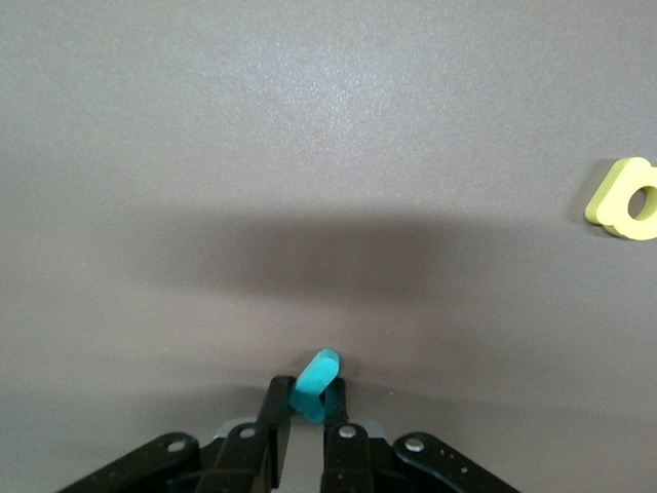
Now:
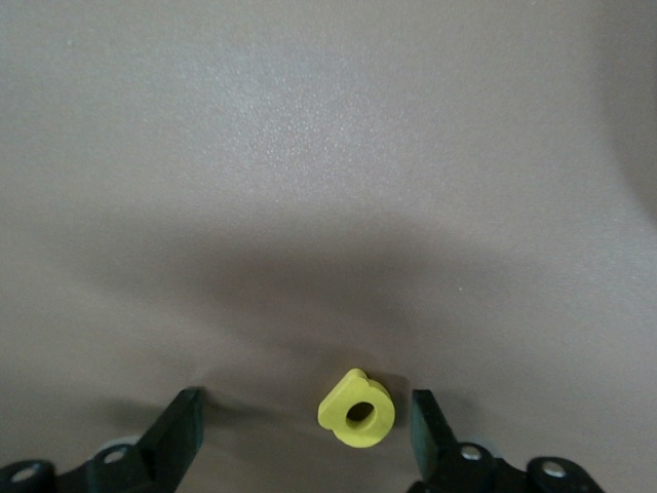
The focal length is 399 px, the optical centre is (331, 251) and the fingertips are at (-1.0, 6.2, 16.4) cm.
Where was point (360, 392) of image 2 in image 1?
[642, 174]
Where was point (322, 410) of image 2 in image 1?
[599, 206]
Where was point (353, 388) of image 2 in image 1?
[633, 171]
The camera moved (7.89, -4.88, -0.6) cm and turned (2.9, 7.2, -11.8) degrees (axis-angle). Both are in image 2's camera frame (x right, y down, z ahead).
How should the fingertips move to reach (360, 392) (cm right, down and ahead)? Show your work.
In image 1: (642, 174)
Lens distortion: small
Corrected for the turn = (642, 174) rotated by (-2.9, -7.2, 11.8) degrees = (573, 255)
Shift in x = 573 - 360 = 213 px
Pixels from centre = 573 - 331 = 242 px
Depth = (focal length * move right - pixels from centre * move ahead) / shift = (399 * 7.89 - 242 * (-0.6)) / 213 = (3148.11 - (-145.2)) / 213 = 3293.31 / 213 = 15.5 cm
Right of the camera = (x - centre x) * depth / focal length = (360 - 331) * 15.5 / 399 = 1.1 cm
Down from the camera = (y - centre y) * depth / focal length = (392 - 251) * 15.5 / 399 = 5.5 cm
Offset = (right, down, depth) - fingertips = (1.1, 5.5, 15.5) - (-1.0, 6.2, 16.4) = (2.1, -0.7, -0.9) cm
Is that point where the fingertips would close? maybe
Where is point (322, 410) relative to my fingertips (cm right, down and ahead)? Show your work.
In image 1: (599, 206)
Lens distortion: small
Corrected for the turn = (599, 206) rotated by (-2.9, -7.2, 11.8) degrees = (533, 275)
Shift in x = 533 - 322 = 211 px
Pixels from centre = 533 - 331 = 202 px
Depth = (focal length * move right - pixels from centre * move ahead) / shift = (399 * 7.89 - 202 * (-0.6)) / 211 = (3148.11 - (-121.2)) / 211 = 3269.31 / 211 = 15.5 cm
Right of the camera = (x - centre x) * depth / focal length = (322 - 331) * 15.5 / 399 = -0.3 cm
Down from the camera = (y - centre y) * depth / focal length = (410 - 251) * 15.5 / 399 = 6.2 cm
Offset = (right, down, depth) - fingertips = (-0.3, 6.2, 15.5) - (-1.0, 6.2, 16.4) = (0.7, 0.0, -0.9) cm
Is that point where the fingertips would close? yes
